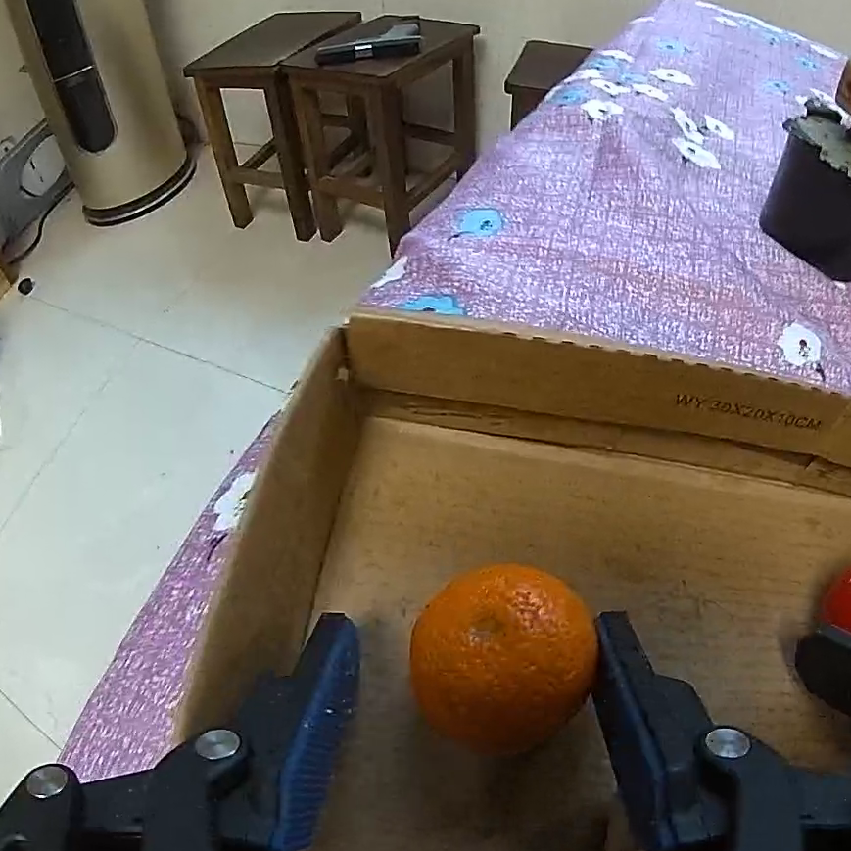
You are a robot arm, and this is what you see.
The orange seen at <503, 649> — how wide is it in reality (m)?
0.035 m
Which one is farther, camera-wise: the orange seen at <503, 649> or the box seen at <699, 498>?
The box
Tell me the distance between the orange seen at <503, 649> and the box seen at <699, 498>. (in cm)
8.1 cm
